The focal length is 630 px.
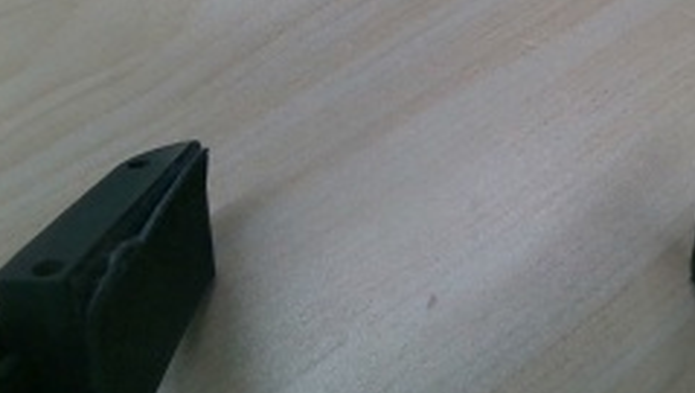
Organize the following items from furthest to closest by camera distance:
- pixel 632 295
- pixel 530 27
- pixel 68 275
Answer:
pixel 530 27
pixel 632 295
pixel 68 275

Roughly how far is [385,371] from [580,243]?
0.044 meters

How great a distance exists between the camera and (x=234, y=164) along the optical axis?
0.129 metres

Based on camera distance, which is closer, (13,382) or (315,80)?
(13,382)

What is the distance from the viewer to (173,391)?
115 mm

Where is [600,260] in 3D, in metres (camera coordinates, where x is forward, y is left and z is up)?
(0.119, -0.048, -0.012)

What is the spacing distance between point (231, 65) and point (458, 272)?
0.212 feet

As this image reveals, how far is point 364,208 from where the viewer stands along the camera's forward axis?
0.408ft

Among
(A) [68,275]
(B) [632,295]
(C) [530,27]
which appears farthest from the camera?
(C) [530,27]

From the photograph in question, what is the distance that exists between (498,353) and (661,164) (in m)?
0.051

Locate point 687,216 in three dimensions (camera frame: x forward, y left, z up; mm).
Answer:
(121, -67, -4)

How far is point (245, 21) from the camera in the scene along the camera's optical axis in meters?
0.140

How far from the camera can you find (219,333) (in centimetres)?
11.8

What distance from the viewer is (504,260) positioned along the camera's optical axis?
0.119 meters

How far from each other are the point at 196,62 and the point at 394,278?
63 millimetres

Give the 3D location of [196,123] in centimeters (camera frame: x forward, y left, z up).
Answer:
(13.2, 3.1, 1.5)

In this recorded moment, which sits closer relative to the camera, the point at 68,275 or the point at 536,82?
the point at 68,275

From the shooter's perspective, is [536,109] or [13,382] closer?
[13,382]

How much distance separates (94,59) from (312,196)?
0.058 m

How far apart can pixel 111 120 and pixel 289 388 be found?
0.065 meters

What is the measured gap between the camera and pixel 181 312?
0.296 feet

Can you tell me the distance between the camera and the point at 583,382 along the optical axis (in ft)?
0.366

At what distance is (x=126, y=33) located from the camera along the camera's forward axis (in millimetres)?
140
